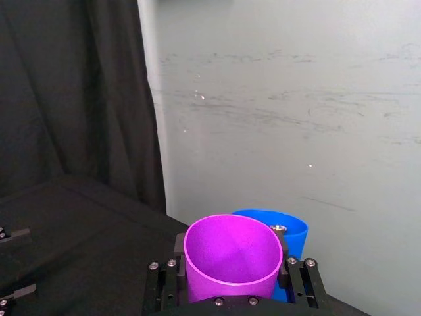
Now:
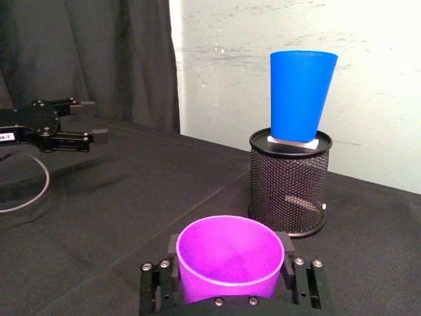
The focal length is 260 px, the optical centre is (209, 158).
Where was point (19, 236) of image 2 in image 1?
out of view
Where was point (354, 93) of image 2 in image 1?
[347, 156]
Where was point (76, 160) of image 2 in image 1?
[27, 265]
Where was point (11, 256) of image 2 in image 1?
out of view
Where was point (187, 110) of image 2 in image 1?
[169, 154]
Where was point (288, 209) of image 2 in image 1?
out of view
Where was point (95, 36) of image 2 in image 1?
[60, 90]
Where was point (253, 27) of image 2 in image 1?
[234, 76]
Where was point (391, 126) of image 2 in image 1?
[389, 195]
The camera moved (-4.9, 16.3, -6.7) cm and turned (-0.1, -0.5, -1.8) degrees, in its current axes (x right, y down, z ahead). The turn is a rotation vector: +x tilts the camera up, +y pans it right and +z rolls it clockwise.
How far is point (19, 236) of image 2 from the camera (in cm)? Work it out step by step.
Match in image 1: out of view, so can't triangulate
Depth by eye ≈ 29.1 cm
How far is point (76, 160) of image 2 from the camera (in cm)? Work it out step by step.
Match in image 1: (27, 265)
Lens distortion: small
With the camera's turn undone = (27, 265) rotated by (0.1, 0.5, 1.8) degrees = (27, 258)
Disparity in y = 258 - 160 = 98 px
Pixels from centre = 258 - 158 = 100 px
Depth = (focal length × move down - pixels from centre × move ahead) / disparity = (260 × 16.3 - 100 × (-6.7)) / 98 = (4238 - (-670)) / 98 = 4908 / 98 = 50.1 cm
